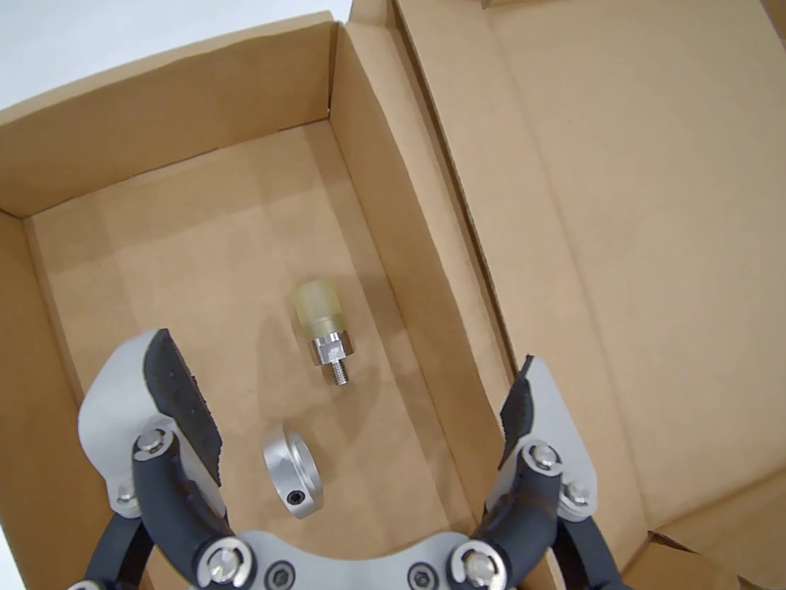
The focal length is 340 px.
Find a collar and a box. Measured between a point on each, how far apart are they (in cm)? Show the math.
Collar: pixel (292, 466), depth ≈ 15.8 cm
Box: pixel (2, 259), depth ≈ 17.1 cm
Difference across the image ≈ 19.2 cm
Depth difference = 17.1 - 15.8 = 1.3 cm
Straight-line distance = √(difference across the image² + depth difference²) = √(19.2² + 1.3²) = 19.2 cm
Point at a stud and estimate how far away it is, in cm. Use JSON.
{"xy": [323, 330], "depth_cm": 18.6}
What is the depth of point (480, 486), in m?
0.186
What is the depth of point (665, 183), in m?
0.173
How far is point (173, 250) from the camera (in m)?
0.202
